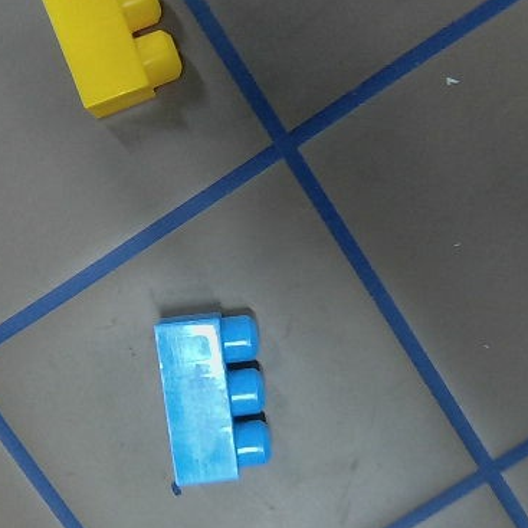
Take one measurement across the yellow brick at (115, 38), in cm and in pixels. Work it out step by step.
Actual size: about 5.9 cm
Edges: (64, 58), (160, 21)
Apparent size = sqrt((160 - 64)^2 + (58 - 21)^2) = 103 px
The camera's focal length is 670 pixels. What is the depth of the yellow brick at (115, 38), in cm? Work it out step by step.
Distance = focal length * actual size / apparent size = 670 * 5.9 / 103 = 38.4 cm
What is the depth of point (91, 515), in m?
0.421
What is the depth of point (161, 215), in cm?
39.6
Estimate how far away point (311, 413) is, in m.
0.415
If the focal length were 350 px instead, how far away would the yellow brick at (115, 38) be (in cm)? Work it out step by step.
Distance = focal length * actual size / apparent size = 350 * 5.9 / 103 = 20.0 cm
